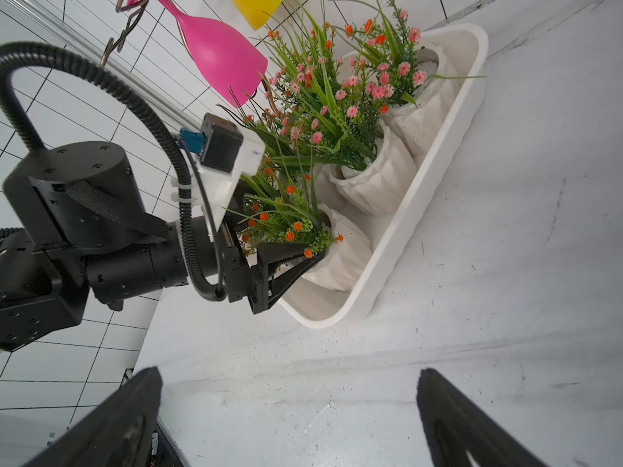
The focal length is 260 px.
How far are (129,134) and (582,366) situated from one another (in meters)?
0.998

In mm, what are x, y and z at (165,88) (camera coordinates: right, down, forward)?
(-446, -411, 756)

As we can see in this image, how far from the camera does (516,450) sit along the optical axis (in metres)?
0.066

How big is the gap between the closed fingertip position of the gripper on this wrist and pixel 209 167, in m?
0.147

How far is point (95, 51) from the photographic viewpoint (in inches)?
27.14

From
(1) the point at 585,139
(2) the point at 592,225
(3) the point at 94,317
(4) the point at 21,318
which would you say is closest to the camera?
(4) the point at 21,318

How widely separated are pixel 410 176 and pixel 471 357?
0.185 metres

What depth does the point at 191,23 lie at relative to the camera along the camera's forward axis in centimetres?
33.2

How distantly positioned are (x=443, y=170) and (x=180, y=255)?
28.7cm

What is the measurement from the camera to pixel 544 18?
32.3 centimetres

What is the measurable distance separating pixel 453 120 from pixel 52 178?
0.324 metres

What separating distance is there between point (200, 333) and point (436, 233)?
1.576 feet

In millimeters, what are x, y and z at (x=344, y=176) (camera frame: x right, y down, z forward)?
(39, -68, 337)

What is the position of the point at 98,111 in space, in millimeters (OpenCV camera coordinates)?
(-610, -326, 693)

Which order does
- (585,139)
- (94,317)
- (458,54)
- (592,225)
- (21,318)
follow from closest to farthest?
(21,318), (592,225), (585,139), (458,54), (94,317)

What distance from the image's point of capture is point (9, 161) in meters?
0.578

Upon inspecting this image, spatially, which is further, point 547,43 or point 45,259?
point 547,43

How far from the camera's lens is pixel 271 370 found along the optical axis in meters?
0.385

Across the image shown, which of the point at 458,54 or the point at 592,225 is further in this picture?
the point at 458,54

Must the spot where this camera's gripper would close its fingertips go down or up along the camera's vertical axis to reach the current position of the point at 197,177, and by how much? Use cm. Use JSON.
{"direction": "up", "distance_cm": 8.6}

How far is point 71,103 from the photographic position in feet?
2.132

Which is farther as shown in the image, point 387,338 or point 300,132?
point 387,338

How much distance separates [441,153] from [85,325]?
886 millimetres

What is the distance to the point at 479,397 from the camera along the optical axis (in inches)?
9.33

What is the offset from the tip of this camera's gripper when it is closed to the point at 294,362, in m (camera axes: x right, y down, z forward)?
(-0.018, 0.117, 0.270)

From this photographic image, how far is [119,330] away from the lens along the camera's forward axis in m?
0.710

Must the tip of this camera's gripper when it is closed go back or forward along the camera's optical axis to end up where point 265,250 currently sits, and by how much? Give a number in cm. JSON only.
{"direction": "forward", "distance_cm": 12.5}
